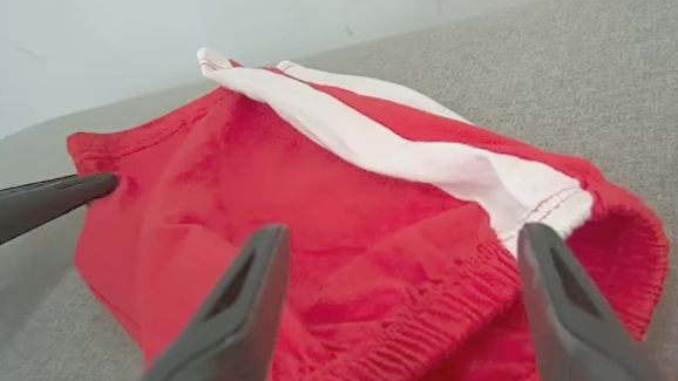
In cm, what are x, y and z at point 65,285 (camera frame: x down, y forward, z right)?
(4.8, 31.2, -13.6)

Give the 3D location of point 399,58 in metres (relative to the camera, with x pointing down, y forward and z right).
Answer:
(-0.074, 0.323, 0.035)

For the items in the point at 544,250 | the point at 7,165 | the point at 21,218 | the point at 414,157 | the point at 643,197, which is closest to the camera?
the point at 544,250

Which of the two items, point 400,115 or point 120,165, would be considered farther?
point 120,165

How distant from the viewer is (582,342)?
0.252 ft

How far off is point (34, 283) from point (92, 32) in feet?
1.533

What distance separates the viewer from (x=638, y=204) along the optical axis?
0.140 metres

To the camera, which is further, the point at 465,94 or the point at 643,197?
the point at 465,94

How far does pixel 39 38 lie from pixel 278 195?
0.638m

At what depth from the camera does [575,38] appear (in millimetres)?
258

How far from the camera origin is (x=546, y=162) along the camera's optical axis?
6.40 inches

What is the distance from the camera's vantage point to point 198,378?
78 mm

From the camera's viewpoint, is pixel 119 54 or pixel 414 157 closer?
pixel 414 157

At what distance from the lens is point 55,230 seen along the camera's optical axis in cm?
36.4

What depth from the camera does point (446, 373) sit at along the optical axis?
0.463 ft

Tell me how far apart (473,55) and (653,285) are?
0.175 meters

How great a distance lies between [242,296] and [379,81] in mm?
208

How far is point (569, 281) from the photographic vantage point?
0.293ft

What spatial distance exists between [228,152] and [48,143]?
0.283 meters

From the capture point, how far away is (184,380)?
78mm

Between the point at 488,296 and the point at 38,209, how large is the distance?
24.8 centimetres

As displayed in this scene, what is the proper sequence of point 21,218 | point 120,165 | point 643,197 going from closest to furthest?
1. point 643,197
2. point 21,218
3. point 120,165

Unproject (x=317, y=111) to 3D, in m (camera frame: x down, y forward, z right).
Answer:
(-0.035, 0.261, -0.009)
